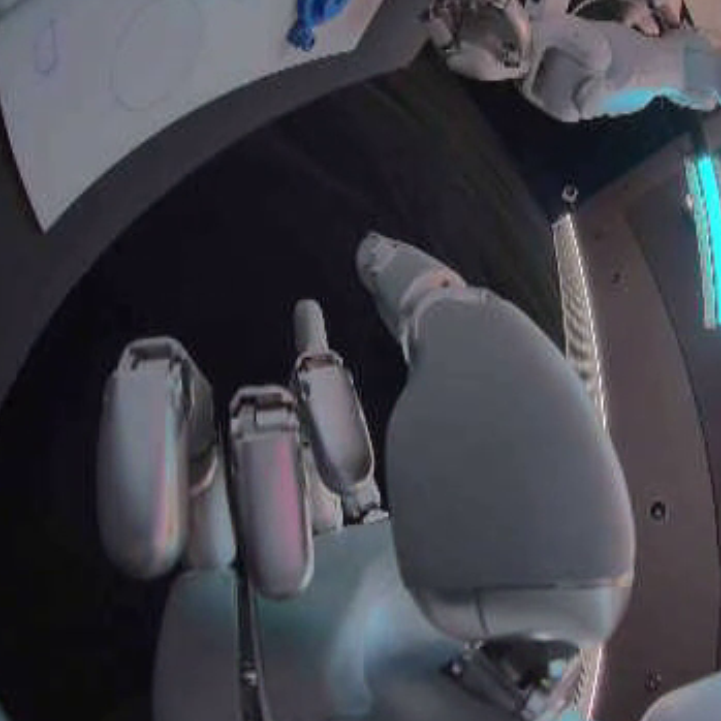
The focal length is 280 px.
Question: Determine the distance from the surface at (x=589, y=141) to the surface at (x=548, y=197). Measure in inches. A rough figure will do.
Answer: approx. 26 in

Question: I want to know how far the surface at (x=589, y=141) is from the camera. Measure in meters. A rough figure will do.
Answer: approx. 1.78 m

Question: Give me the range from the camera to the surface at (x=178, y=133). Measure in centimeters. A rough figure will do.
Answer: approx. 17 cm

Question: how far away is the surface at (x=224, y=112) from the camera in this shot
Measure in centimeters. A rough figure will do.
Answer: approx. 21 cm

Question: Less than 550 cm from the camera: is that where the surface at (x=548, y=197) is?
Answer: yep

